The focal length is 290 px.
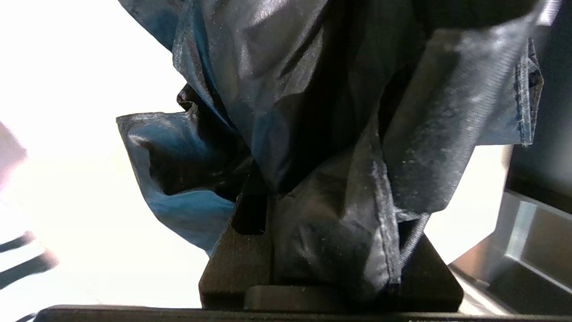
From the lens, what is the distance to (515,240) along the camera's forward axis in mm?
681

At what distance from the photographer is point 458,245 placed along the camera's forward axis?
1.727 ft

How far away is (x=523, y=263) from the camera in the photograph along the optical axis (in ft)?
2.29

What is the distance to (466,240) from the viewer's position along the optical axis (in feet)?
1.75

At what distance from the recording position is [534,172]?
1.592ft

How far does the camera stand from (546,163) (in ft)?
1.53

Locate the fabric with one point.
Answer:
[313,134]
